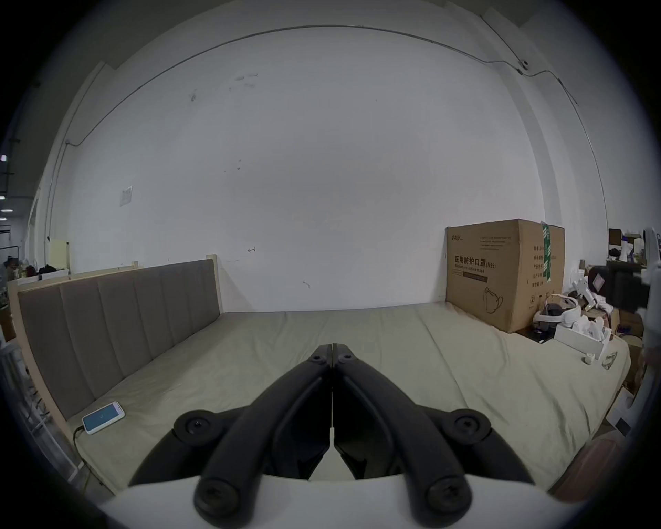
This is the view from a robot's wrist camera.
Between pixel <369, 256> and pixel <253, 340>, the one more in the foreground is pixel <253, 340>.
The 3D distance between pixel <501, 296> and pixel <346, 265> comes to 863 mm.
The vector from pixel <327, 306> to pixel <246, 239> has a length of 652 mm.
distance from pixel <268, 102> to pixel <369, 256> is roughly 1317 mm
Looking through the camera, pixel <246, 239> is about 1139 mm away.
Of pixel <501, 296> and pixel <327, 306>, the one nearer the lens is pixel <501, 296>.
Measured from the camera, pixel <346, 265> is 1164 mm away.
